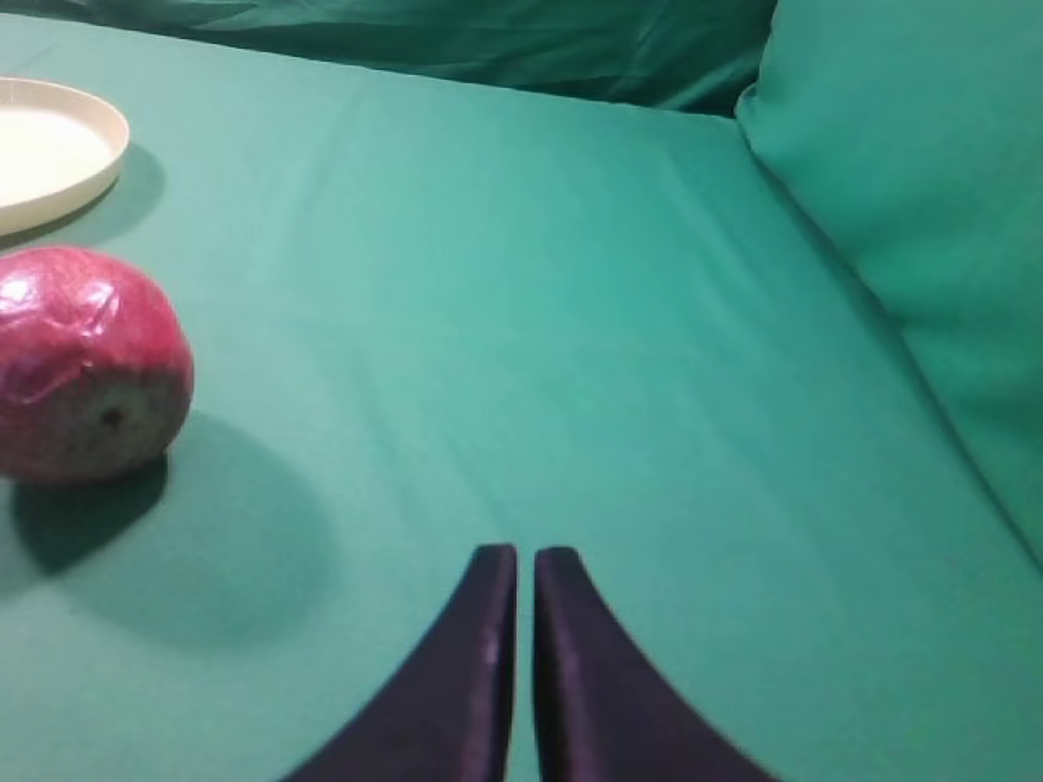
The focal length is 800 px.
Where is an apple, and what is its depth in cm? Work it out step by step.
Pixel: (87, 367)
Opposite edges: (96, 253), (96, 479)
Size in pixels = 479 - 253 = 226 px
Real size ≈ 7.3 cm
Distance from the camera = focal length × real size / size in pixels = 800 × 7.3 / 226 = 25.8 cm
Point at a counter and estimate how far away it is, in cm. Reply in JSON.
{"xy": [620, 326], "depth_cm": 40.5}
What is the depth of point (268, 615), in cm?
25.6
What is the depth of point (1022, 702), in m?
0.26
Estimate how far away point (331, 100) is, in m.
0.59
